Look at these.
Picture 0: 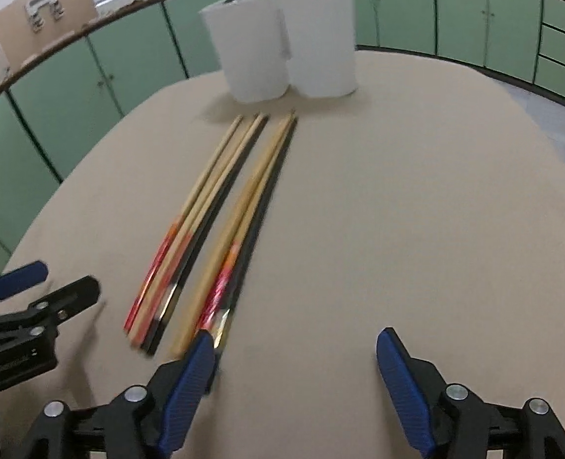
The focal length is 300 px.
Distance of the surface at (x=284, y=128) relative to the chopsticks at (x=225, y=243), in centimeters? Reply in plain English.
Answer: About 13.0 cm, straight-line.
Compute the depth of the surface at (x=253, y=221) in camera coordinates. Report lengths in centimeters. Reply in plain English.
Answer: The depth is 18.6 cm.
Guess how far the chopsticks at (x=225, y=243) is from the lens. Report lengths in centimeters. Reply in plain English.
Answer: Maybe 17.6 cm.
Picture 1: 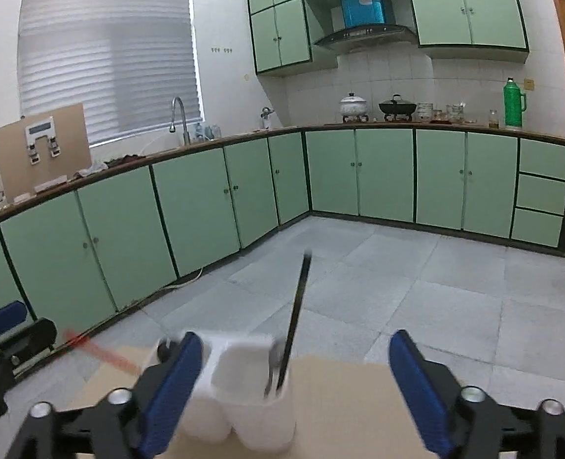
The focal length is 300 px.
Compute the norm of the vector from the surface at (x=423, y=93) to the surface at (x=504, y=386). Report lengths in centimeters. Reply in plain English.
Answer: Best guess: 222.6 cm.
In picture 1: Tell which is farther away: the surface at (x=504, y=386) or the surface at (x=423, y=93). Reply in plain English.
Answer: The surface at (x=423, y=93) is the farther one.
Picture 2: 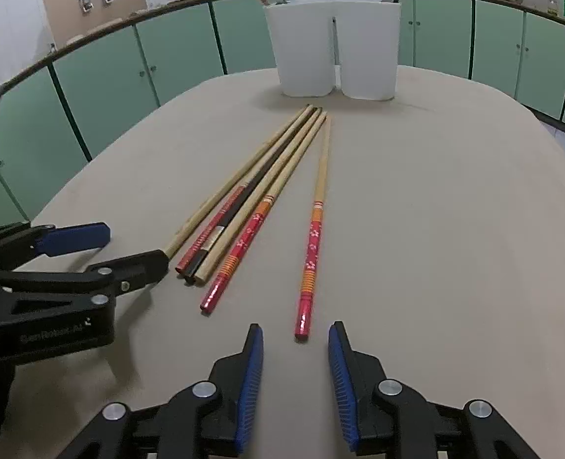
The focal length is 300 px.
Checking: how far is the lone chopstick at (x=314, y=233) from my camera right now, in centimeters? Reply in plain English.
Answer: It's roughly 16.4 cm from the lens.
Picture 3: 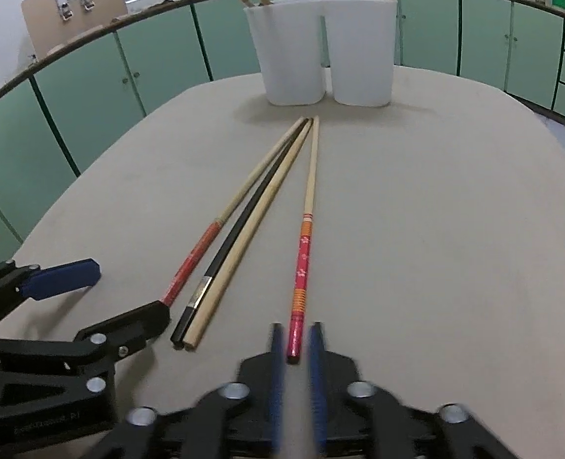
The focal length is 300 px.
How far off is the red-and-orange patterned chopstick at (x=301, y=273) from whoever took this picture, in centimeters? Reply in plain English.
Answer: 14.6 cm.
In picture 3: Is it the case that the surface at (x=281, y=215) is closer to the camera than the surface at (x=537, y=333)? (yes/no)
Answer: no
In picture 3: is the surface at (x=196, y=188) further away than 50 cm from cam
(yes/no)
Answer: no
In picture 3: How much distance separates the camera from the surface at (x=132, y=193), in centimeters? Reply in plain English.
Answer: 24.9 cm, roughly.
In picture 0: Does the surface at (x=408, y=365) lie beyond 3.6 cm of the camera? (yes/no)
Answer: yes
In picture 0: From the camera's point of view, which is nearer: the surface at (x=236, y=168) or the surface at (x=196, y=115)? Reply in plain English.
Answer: It looks like the surface at (x=236, y=168) is nearer.
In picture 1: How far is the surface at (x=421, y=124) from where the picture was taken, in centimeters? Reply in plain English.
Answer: I'd say 181.6 cm.
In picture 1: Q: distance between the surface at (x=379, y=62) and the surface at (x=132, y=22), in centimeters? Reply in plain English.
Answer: I get 202.7 cm.
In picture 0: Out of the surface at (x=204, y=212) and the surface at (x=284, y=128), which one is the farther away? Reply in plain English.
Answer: The surface at (x=284, y=128) is farther.
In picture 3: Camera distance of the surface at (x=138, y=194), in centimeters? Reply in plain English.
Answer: Around 24.5 cm.
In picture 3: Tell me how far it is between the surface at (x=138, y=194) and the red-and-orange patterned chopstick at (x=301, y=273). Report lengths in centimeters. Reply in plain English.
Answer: Looks like 17.7 cm.
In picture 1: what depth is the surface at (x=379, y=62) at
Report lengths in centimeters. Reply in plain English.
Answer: Roughly 226.6 cm from the viewpoint.
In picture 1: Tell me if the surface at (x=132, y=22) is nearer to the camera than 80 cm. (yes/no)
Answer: no
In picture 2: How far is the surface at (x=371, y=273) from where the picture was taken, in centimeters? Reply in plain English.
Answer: The camera is 14.2 cm from the surface at (x=371, y=273).
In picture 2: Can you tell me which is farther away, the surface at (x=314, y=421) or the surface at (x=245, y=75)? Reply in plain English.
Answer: The surface at (x=245, y=75), I'd say.
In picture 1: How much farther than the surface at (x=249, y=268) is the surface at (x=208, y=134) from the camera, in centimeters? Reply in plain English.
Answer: It's 43.3 cm deeper.
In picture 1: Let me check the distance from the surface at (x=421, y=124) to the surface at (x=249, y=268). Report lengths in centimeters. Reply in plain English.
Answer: approx 149.0 cm
